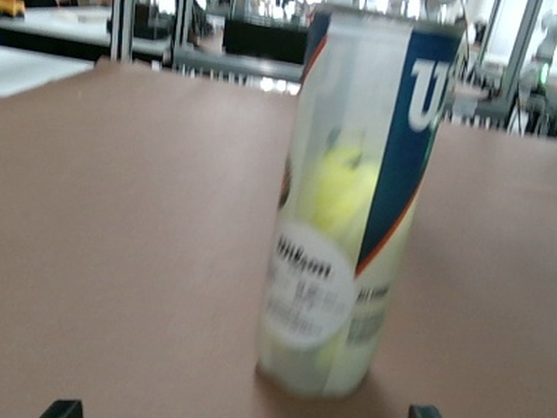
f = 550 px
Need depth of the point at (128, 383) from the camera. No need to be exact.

30 centimeters.

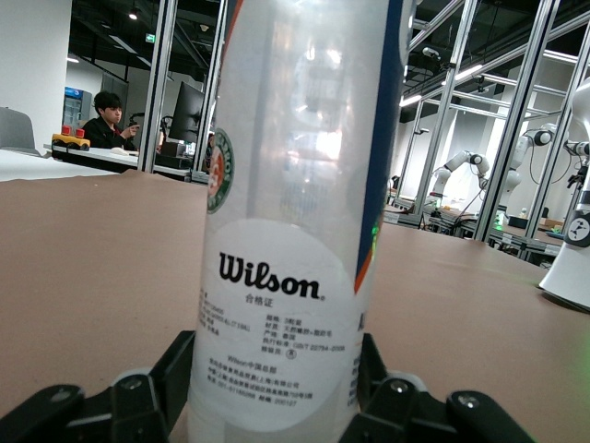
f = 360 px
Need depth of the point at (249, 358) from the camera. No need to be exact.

12 centimeters.

